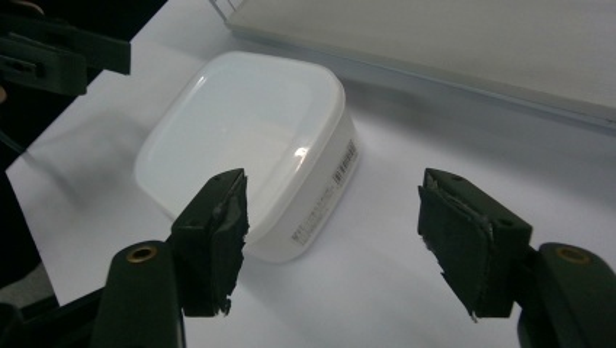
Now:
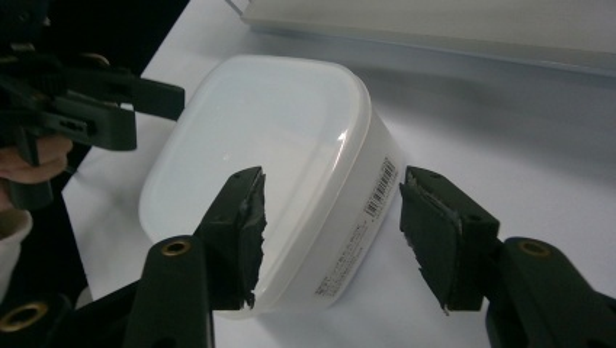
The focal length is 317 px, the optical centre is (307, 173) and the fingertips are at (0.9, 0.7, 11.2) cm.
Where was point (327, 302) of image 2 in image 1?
[299, 249]
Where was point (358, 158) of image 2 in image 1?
[329, 141]
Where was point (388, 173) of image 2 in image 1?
[351, 152]
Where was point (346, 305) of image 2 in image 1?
[318, 252]
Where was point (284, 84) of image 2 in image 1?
[276, 78]
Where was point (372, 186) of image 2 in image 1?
[339, 160]
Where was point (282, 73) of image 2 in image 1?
[275, 69]
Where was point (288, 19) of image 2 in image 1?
[269, 29]
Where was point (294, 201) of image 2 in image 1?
[275, 174]
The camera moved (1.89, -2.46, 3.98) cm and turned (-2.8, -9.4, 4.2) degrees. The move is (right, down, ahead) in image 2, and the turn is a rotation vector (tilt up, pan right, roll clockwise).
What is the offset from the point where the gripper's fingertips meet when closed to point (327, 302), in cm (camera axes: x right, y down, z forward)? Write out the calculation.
In image 1: (299, 249)
Lens distortion: small
Corrected for the turn = (299, 249) rotated by (2.8, 9.4, -4.2) degrees = (356, 232)
Disparity in y = 232 - 302 = -70 px
Pixels from centre = 232 - 173 = 59 px
Depth = (focal length · move down - pixels from centre · move ahead) / disparity = (317 · (-2.46) - 59 · 3.98) / (-70) = (-779.82 - 234.82) / (-70) = -1014.64 / (-70) = 14.5 cm
Right of the camera = (x - centre x) · depth / focal length = (327 - 307) · 14.5 / 317 = 0.9 cm
Down from the camera = (y - centre y) · depth / focal length = (302 - 173) · 14.5 / 317 = 5.9 cm
From the fingertips = (right, down, depth) - fingertips = (0.9, 5.9, 14.5) - (0.9, 0.7, 11.2) = (0.0, 5.2, 3.3) cm
Between the fingers? no
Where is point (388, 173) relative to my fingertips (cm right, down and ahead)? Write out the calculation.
In image 1: (351, 152)
Lens distortion: small
Corrected for the turn = (351, 152) rotated by (2.8, 9.4, -4.2) degrees = (404, 130)
Disparity in y = 130 - 173 = -43 px
Pixels from centre = 130 - 173 = -43 px
Depth = (focal length · move down - pixels from centre · move ahead) / disparity = (317 · (-2.46) - (-43) · 3.98) / (-43) = (-779.82 - (-171.14)) / (-43) = -608.68 / (-43) = 14.2 cm
Right of the camera = (x - centre x) · depth / focal length = (388 - 307) · 14.2 / 317 = 3.6 cm
Down from the camera = (y - centre y) · depth / focal length = (173 - 173) · 14.2 / 317 = 0.0 cm
From the fingertips = (right, down, depth) - fingertips = (3.6, 0.0, 14.2) - (0.9, 0.7, 11.2) = (2.7, -0.7, 3.0) cm
Between the fingers? no
